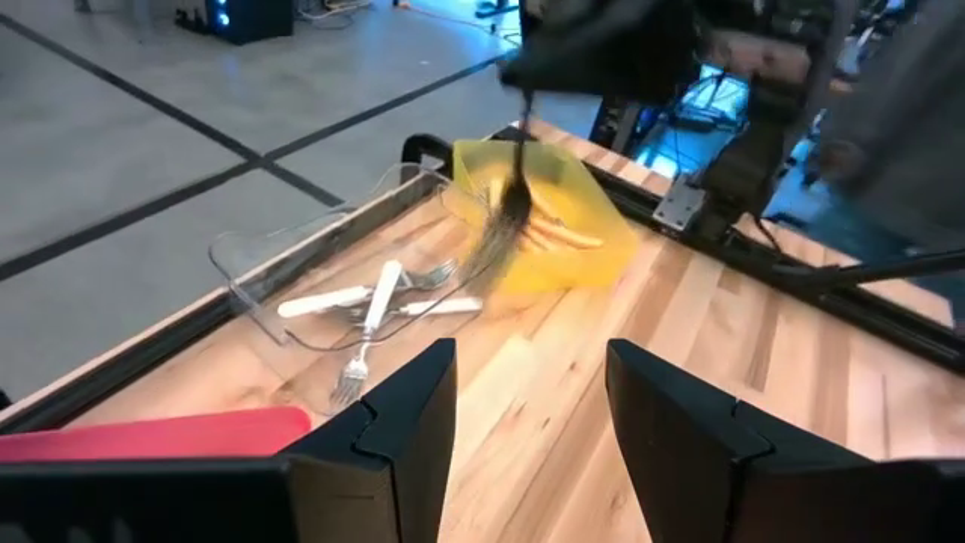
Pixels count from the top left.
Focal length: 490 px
Would a rightward sideways sweep of the gripper, in the camera's view, be the direction that could clip the white handle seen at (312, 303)? Answer in JSON.
Answer:
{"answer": "no"}
Does hugging the left side of the frame give less or more clearance from the white handle than hugging the right side? Answer in JSON.
Answer:
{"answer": "less"}
